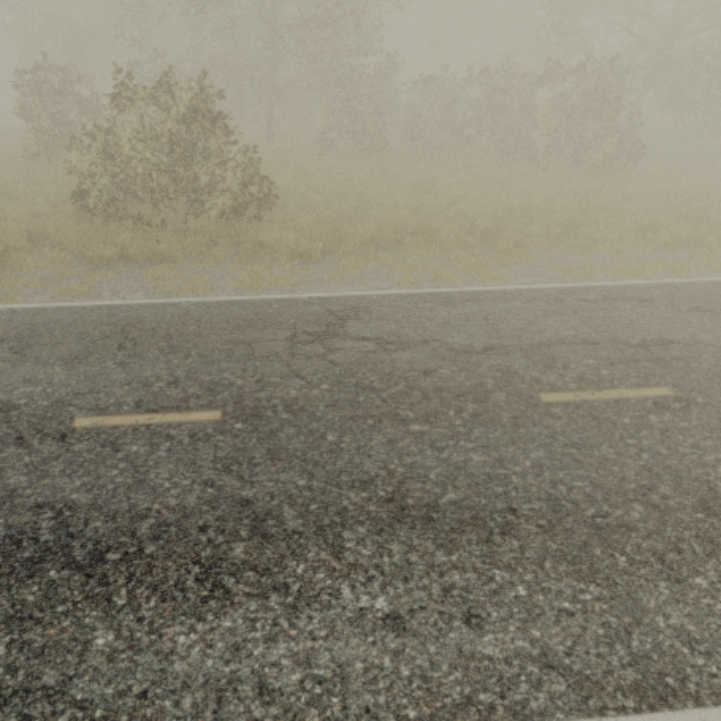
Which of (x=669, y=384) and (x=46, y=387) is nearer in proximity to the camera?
(x=46, y=387)

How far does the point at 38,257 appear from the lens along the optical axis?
35.6ft

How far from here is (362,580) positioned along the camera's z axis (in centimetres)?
439

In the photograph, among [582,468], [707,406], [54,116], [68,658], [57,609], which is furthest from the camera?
[54,116]

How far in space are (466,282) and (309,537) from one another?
713 centimetres

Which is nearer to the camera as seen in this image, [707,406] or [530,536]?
[530,536]

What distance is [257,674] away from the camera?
367 centimetres

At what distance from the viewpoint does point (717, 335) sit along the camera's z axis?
8555 mm

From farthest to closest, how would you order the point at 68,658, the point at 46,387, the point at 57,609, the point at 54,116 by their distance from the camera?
the point at 54,116 → the point at 46,387 → the point at 57,609 → the point at 68,658

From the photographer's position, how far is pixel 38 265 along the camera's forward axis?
10408 mm

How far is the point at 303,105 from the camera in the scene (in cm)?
2379

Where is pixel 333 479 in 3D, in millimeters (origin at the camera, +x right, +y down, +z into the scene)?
(-305, 1268, 5327)

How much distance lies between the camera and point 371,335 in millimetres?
8053

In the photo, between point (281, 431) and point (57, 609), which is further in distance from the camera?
point (281, 431)

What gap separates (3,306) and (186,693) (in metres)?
7.87

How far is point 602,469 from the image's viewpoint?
5756 millimetres

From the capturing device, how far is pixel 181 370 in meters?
6.89

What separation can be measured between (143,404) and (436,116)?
1791cm

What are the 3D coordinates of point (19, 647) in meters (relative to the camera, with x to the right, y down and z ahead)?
(-2.67, 2.25, 3.62)

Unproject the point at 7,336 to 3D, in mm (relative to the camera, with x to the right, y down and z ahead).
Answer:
(-5587, -373, 7461)

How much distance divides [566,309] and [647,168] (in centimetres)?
1203

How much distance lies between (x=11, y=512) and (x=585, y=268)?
11206 millimetres
